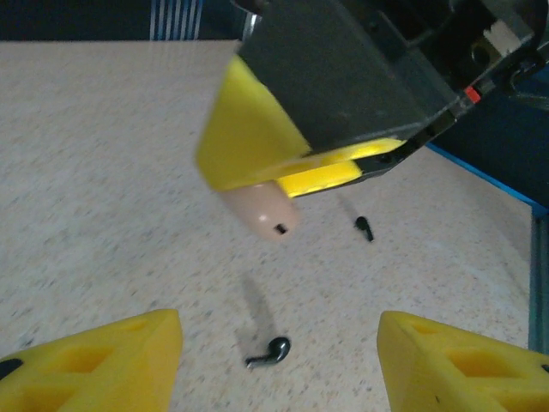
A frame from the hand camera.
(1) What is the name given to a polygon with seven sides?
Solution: A polygon with seven sides is called a heptagon.
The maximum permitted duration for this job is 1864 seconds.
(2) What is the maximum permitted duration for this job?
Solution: 1864 seconds
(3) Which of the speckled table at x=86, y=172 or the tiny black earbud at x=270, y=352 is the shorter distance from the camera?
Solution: The tiny black earbud
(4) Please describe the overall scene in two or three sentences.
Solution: A pale, speckled surface is seen from a gripper whose yellow fingers appear at the lower corners. Two small black earbud-like objects rest on the surface, while another black gripper with yellow fingers holds a smooth, beige-pink object above it. The background beyond the surface is dark, with a blue edge visible on the right.
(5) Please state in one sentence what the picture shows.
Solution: The picture shows a black and yellow gripper holding a small beige-pink object above a speckled surface on which small dark items lie.
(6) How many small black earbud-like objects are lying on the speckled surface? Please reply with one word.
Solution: Two
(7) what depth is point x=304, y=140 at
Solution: Roughly 8.9 centimeters
